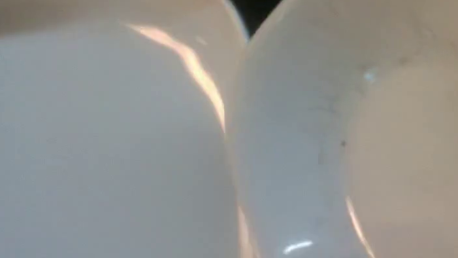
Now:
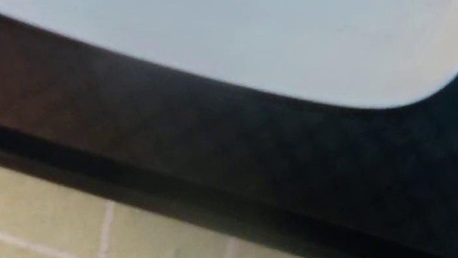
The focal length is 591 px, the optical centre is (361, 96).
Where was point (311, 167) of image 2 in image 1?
out of view
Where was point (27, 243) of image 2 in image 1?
out of view
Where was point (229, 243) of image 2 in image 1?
out of view
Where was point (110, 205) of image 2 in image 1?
out of view
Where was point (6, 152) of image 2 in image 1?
out of view
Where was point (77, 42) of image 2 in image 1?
out of view
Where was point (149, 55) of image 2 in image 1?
out of view
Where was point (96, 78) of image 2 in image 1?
out of view
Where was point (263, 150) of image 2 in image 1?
out of view
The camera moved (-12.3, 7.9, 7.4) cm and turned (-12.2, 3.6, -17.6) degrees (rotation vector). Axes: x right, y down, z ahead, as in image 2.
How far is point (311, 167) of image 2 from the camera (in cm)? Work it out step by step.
Match in image 1: out of view, so can't triangulate
Depth ≈ 22.1 cm
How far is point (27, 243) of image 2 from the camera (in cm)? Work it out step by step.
Match in image 1: out of view, so can't triangulate
Depth ≈ 23.6 cm
